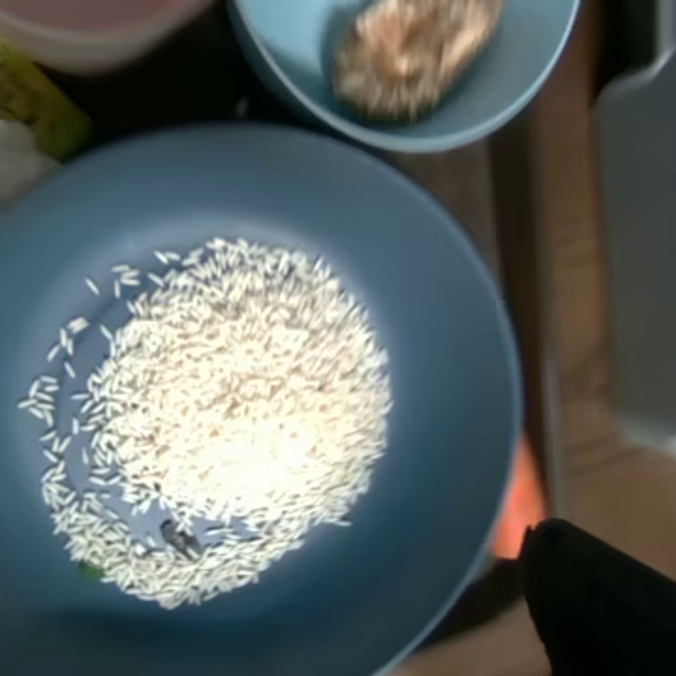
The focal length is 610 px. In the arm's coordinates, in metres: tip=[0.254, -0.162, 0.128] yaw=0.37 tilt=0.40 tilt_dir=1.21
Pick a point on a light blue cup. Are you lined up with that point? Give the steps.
Light blue cup: pixel (290, 30)
Spot straight below the gripper: (159, 376)
Offset right in the picture ≈ 0.048 m
Offset up in the picture ≈ 0.122 m
Picture right, in the arm's axes = (cos(yaw), sin(yaw)) = (cos(0.37), sin(0.37)) = (0.932, 0.362)
Picture up, in the arm's axes = (-sin(yaw), cos(yaw)) = (-0.362, 0.932)
Move = offset right × picture right + offset up × picture up = 0.048 × (0.932, 0.362) + 0.122 × (-0.362, 0.932) = (0.001, 0.131) m
Target = tip + move = (0.254, -0.162) + (0.001, 0.131) = (0.255, -0.031) m
Distance to move = √(0.001² + 0.131²) = 0.131 m
Lined up (within 0.02 m)? 0.131 ≥ 0.02, so no
